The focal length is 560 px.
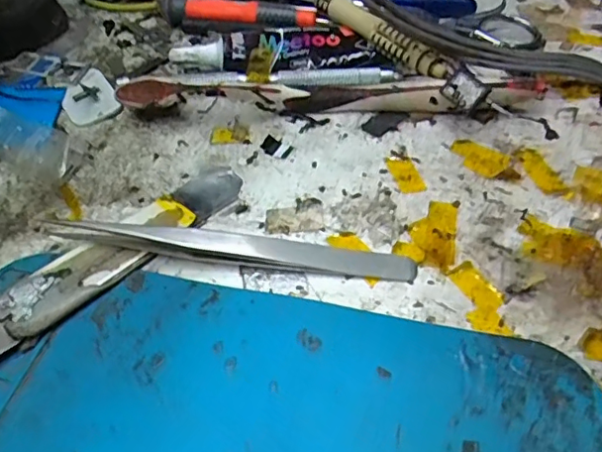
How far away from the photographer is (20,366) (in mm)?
173

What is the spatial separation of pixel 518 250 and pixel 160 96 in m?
0.15

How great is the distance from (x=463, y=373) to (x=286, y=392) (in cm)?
5.2

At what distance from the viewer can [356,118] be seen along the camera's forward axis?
247 millimetres

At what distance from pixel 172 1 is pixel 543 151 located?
202 millimetres

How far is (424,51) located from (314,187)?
3.07 inches

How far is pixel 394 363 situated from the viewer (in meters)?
0.17

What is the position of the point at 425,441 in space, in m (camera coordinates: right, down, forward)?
(0.033, 0.058, 0.152)

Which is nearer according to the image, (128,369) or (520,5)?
(128,369)

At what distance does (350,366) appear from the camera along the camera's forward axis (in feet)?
0.55

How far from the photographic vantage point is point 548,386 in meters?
0.16

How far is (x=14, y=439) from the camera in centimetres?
15.9

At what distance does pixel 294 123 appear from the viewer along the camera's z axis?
9.77 inches

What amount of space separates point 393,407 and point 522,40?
0.20m

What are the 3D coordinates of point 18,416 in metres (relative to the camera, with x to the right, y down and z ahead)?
(-0.082, 0.055, 0.163)

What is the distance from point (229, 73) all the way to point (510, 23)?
14.1 centimetres

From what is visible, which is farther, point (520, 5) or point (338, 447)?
point (520, 5)

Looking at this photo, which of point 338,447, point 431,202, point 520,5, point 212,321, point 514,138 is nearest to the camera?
point 338,447

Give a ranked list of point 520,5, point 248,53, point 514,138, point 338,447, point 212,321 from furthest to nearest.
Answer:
1. point 520,5
2. point 248,53
3. point 514,138
4. point 212,321
5. point 338,447

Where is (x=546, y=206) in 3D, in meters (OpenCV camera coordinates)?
(0.090, -0.007, 0.207)

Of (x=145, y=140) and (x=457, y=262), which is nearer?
(x=457, y=262)

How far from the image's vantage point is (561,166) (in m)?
0.22

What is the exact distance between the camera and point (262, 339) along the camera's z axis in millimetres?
175
